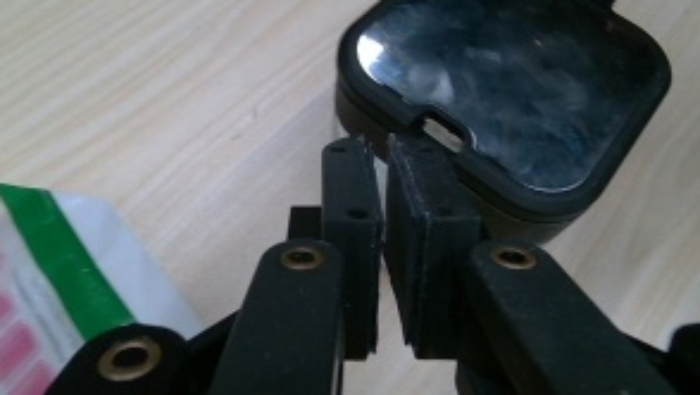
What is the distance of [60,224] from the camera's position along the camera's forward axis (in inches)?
5.24

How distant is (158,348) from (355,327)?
3.3 cm

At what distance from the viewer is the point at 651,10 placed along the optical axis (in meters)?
0.28

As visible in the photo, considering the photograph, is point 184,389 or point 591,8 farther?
point 591,8

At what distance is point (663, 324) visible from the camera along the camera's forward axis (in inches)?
7.88

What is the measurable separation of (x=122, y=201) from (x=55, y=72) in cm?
7.4

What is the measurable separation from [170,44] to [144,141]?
0.05m

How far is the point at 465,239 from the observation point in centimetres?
8.1

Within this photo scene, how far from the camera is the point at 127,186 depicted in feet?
0.66

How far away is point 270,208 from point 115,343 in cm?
14.2

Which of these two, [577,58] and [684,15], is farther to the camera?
[684,15]

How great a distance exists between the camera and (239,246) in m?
0.20

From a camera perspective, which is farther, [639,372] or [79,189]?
[79,189]

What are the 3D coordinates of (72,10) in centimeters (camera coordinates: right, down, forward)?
(-13.2, -8.9, 23.9)

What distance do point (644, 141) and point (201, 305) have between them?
20.7cm

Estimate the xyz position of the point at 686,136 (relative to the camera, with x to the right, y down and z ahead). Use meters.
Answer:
(0.158, -0.029, 0.243)

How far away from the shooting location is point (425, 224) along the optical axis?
0.263 ft

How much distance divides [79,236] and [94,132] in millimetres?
97

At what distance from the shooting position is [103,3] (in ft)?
0.80

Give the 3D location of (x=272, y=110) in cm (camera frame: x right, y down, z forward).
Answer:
(-3.4, -3.8, 22.5)

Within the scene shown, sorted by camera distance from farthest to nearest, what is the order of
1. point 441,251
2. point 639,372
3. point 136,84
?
point 136,84, point 441,251, point 639,372

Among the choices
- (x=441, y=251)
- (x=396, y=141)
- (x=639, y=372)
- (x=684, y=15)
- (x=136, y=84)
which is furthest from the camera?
(x=684, y=15)

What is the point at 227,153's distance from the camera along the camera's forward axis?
0.700ft
